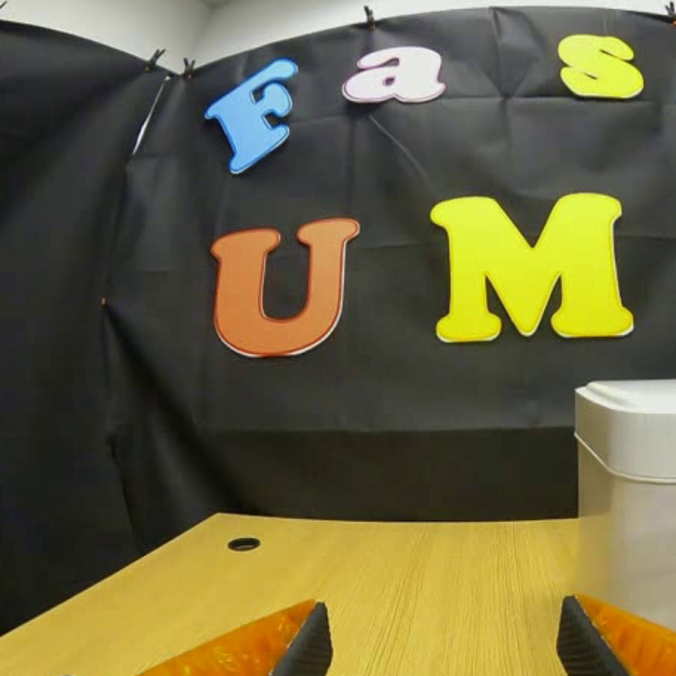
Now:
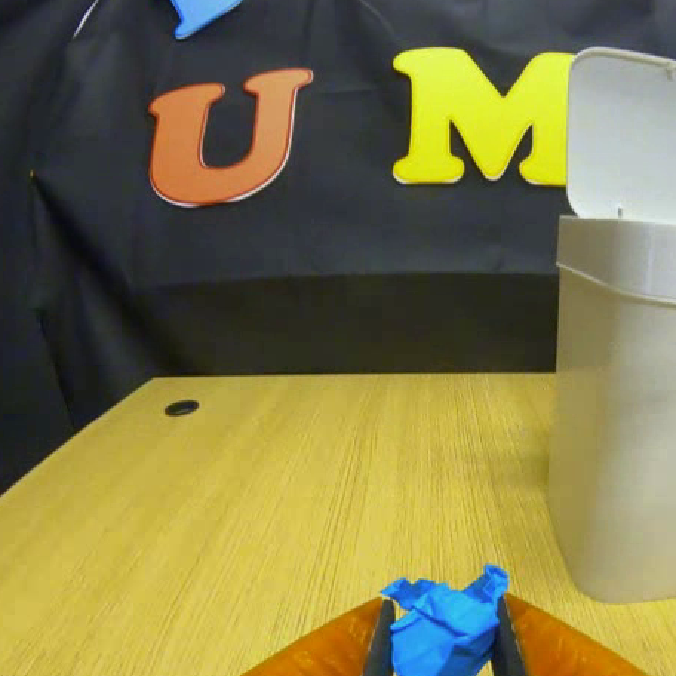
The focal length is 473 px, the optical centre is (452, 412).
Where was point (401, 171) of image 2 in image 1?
[443, 329]
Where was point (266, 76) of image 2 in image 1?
[316, 225]
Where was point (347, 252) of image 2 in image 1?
[398, 407]
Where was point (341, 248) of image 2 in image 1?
[393, 403]
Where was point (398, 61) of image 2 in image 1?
[434, 213]
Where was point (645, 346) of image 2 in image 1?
[644, 519]
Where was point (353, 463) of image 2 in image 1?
[401, 606]
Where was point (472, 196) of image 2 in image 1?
[509, 352]
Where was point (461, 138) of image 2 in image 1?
[496, 294]
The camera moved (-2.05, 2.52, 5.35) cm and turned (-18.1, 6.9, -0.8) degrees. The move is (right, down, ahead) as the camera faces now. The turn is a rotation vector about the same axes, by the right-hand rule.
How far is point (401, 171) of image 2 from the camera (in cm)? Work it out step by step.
Same point in image 1: (443, 329)
Lens distortion: too large to triangulate
Estimated depth ~ 63.7 cm
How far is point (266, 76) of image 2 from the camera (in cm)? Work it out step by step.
Same point in image 1: (316, 225)
Lens distortion: too large to triangulate
Estimated depth ~ 54.7 cm
